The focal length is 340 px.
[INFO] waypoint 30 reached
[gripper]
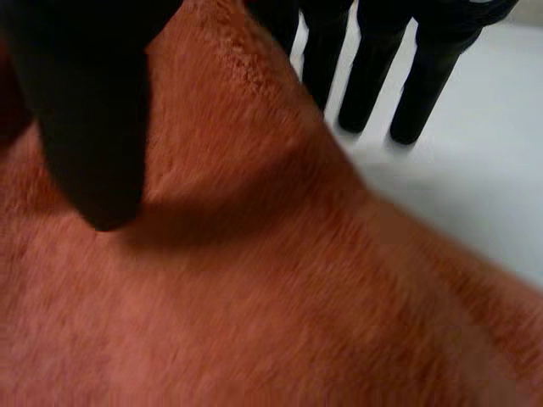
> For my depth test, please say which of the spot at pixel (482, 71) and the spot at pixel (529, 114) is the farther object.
the spot at pixel (482, 71)
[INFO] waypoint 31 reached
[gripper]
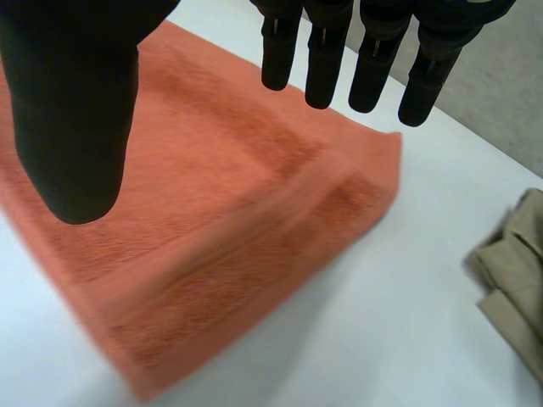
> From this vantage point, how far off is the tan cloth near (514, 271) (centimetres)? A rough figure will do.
26 cm
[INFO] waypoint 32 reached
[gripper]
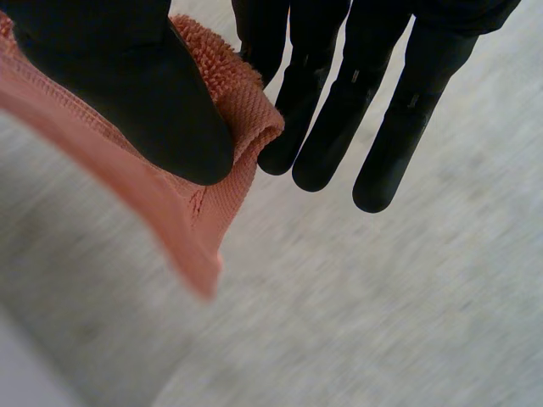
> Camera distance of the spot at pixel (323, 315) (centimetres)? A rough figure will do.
48 cm
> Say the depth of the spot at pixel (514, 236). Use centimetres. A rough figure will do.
49 cm
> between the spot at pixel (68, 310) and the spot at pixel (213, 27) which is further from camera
the spot at pixel (213, 27)
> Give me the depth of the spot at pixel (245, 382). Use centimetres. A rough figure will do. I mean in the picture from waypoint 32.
46 cm
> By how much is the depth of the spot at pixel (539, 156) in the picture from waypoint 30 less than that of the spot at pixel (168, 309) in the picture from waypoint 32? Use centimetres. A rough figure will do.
20 cm
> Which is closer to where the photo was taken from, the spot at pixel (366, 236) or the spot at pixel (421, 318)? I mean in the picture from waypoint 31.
the spot at pixel (421, 318)
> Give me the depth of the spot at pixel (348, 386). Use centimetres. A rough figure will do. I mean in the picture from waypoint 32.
46 cm
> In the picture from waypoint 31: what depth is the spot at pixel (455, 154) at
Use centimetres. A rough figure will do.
48 cm
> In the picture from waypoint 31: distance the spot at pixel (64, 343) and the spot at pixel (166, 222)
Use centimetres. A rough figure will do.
9 cm
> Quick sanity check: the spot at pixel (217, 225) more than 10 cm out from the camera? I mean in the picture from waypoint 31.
yes
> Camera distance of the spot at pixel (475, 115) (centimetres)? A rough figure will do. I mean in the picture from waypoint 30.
33 cm
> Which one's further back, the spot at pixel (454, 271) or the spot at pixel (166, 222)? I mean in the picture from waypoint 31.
the spot at pixel (454, 271)
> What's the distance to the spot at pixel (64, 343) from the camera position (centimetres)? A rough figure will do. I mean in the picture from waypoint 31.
16 cm
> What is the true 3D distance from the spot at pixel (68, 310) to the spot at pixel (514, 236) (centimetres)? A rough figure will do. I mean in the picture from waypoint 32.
67 cm
